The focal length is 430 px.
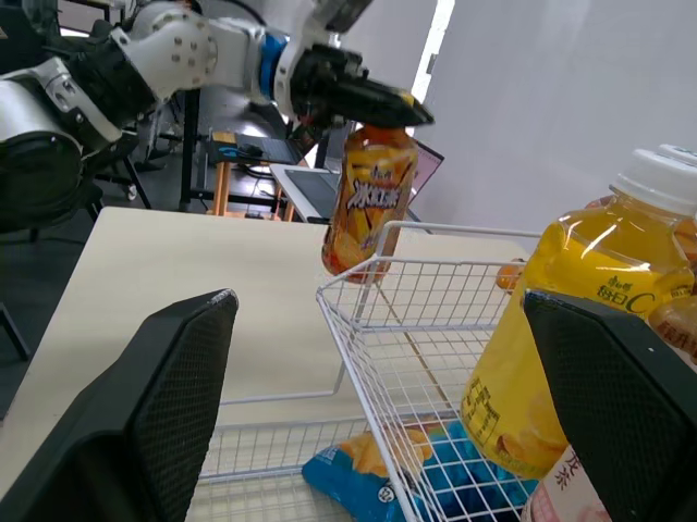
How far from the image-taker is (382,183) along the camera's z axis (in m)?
0.341

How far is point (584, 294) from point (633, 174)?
0.054m

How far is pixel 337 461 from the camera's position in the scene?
0.314 metres

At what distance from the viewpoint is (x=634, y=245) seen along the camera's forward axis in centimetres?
16.9

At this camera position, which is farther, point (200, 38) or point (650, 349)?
point (200, 38)

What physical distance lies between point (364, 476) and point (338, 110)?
0.889 ft

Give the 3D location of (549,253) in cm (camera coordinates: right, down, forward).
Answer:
(9.0, -0.5, 19.0)

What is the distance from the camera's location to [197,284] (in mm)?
534

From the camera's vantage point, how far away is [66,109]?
31.3 centimetres

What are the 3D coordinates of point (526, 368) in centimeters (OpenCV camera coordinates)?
(8.3, 4.8, 20.0)

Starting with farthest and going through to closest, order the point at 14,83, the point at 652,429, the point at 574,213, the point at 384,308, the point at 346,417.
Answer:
1. the point at 384,308
2. the point at 346,417
3. the point at 14,83
4. the point at 574,213
5. the point at 652,429

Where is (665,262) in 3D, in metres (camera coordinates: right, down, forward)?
(0.123, -0.001, 0.164)

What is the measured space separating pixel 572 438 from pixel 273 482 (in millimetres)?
304

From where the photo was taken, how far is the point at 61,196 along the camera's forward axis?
1.051 feet

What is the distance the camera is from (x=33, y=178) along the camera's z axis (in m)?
0.301

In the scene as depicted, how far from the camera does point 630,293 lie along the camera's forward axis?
163 mm

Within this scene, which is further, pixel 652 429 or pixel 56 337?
pixel 56 337

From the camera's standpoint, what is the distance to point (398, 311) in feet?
1.889

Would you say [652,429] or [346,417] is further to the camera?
[346,417]

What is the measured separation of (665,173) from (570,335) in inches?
4.77

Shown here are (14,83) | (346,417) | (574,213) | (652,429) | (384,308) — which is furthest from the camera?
(384,308)

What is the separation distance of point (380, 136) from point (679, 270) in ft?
0.741

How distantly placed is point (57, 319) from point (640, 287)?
0.495m
